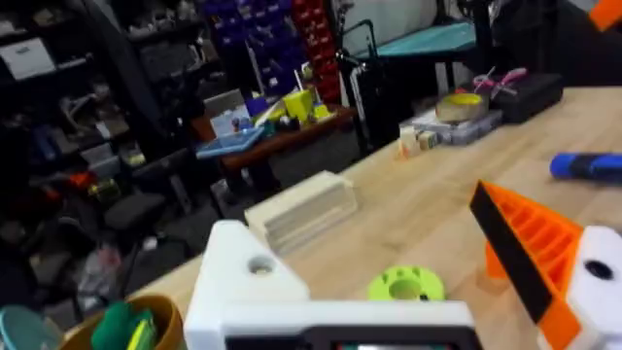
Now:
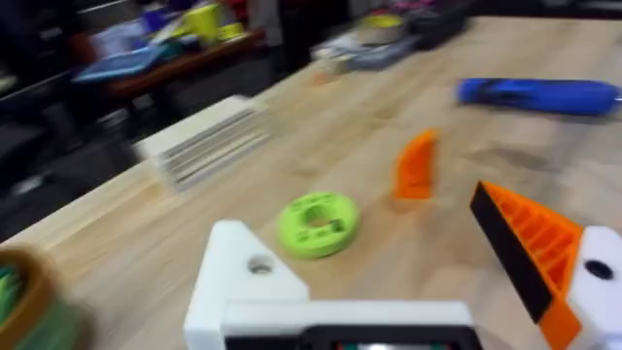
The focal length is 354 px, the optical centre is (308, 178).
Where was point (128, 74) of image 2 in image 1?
[235, 151]
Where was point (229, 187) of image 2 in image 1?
[320, 255]
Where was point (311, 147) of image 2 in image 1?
[397, 220]
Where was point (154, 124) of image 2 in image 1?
[252, 194]
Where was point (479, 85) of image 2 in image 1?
[574, 160]
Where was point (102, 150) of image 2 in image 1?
[206, 215]
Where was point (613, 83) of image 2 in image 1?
out of view
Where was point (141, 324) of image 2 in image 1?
out of view
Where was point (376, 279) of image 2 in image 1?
out of view
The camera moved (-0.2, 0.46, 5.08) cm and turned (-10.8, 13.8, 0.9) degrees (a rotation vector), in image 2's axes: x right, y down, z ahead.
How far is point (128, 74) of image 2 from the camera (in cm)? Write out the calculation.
In image 1: (235, 151)
Lens distortion: small
Corrected for the turn = (235, 151) rotated by (10.8, -13.8, -0.9) degrees = (134, 78)
Shift in x = 134 - 128 = 6 px, too small to triangulate
Depth by eye ≈ 137.4 cm
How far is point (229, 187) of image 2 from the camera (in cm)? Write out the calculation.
In image 1: (320, 255)
Lens distortion: small
Corrected for the turn = (320, 255) rotated by (10.8, -13.8, -0.9) degrees = (235, 188)
Shift in x = 235 - 229 = 6 px, too small to triangulate
Depth by eye ≈ 51.3 cm
